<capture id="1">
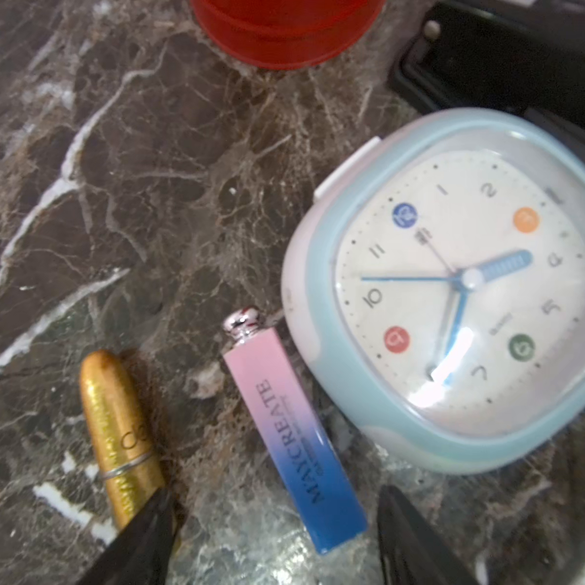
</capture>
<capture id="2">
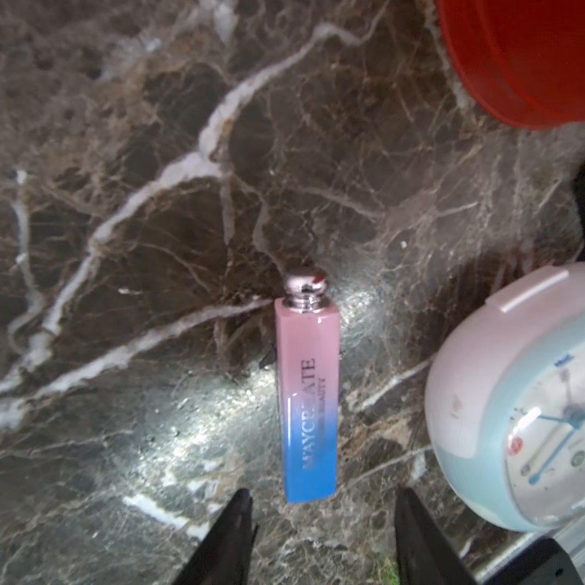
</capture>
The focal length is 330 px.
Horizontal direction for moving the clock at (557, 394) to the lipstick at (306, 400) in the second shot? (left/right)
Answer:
Left.
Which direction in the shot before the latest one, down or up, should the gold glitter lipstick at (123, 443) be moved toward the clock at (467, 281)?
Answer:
Up.
